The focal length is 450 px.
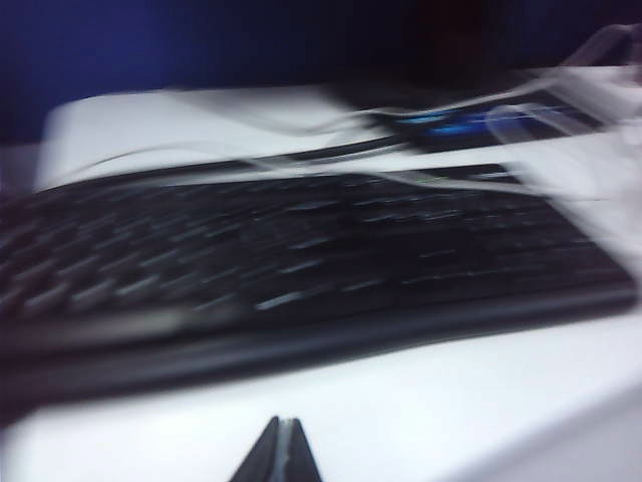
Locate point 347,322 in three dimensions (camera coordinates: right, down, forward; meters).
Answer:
(0.008, 0.036, 0.202)

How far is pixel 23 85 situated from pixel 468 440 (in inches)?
19.25

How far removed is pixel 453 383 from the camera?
0.657ft

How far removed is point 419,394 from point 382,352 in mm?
24

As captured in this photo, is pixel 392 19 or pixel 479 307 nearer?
pixel 479 307

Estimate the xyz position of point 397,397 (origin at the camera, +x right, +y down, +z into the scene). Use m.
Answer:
(0.029, 0.065, 0.193)

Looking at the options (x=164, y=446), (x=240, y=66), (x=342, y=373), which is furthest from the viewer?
(x=240, y=66)

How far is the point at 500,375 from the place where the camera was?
205 mm

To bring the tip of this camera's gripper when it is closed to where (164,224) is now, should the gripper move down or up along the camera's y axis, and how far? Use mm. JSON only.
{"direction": "up", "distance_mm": 47}

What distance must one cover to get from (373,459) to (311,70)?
0.446m

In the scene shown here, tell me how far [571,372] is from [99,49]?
0.470 metres

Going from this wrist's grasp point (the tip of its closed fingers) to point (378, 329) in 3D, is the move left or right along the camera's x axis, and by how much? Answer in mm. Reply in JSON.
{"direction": "right", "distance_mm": 31}

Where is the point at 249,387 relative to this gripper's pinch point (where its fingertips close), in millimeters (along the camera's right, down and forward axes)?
(-24, 22, 94)

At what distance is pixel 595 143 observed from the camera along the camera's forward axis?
1.360ft

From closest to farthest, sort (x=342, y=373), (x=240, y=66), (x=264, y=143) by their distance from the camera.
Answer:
1. (x=342, y=373)
2. (x=264, y=143)
3. (x=240, y=66)

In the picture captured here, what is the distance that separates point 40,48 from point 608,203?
0.497 meters

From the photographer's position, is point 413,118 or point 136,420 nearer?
point 136,420

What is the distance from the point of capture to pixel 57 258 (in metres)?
0.219

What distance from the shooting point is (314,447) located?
173mm

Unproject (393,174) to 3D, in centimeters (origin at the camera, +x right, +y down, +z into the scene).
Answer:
(4.3, -4.6, 30.6)

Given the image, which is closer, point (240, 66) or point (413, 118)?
point (413, 118)

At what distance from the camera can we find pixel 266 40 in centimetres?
48.2

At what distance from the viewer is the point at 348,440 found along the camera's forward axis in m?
0.176

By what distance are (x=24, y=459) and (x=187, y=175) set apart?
20.5 centimetres

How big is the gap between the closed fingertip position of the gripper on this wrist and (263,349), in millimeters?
97

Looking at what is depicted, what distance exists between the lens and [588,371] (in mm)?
210

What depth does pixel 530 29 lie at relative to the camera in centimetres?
61.2
